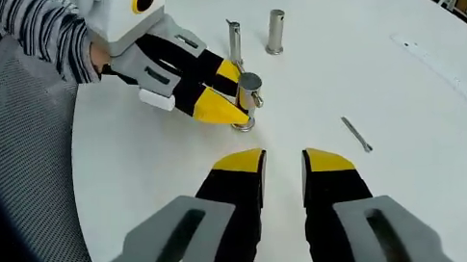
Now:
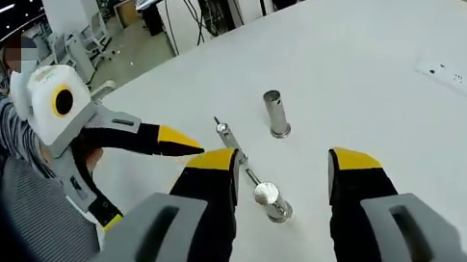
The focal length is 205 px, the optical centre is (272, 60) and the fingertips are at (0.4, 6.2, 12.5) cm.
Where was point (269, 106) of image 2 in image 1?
[273, 21]
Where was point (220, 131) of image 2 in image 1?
[232, 26]
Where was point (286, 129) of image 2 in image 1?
[279, 49]
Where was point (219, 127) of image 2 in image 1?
[231, 26]
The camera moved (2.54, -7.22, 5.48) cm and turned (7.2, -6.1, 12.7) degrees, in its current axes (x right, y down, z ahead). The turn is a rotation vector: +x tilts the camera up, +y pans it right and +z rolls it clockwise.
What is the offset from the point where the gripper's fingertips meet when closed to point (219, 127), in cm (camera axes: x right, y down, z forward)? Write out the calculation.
In image 1: (231, 26)
Lens distortion: too large to triangulate
Depth by eye: about 19.4 cm
Right of the camera: about -5.4 cm
Down from the camera: about 6.8 cm
From the fingertips = (right, down, depth) - fingertips = (-5.4, 6.8, 19.4) - (0.4, 6.2, 12.5) = (-5.8, 0.6, 6.9) cm
Between the fingers? no
